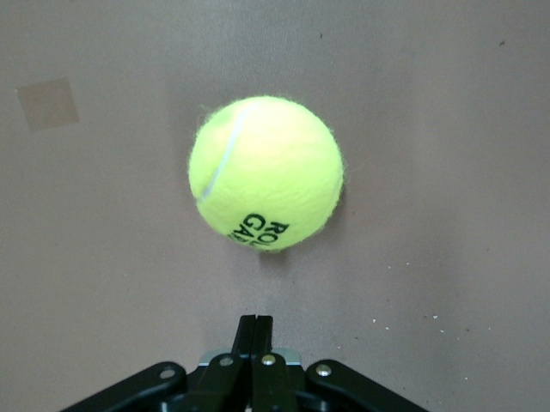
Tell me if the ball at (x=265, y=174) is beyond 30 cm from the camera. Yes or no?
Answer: No.
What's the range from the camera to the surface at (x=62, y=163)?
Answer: 18.6 cm.
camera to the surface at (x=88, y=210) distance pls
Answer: 19.1 cm.
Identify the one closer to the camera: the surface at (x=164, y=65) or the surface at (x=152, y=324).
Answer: The surface at (x=164, y=65).
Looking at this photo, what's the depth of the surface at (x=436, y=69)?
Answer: 16.9 cm.
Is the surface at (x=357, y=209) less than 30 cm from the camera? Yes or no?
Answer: Yes.
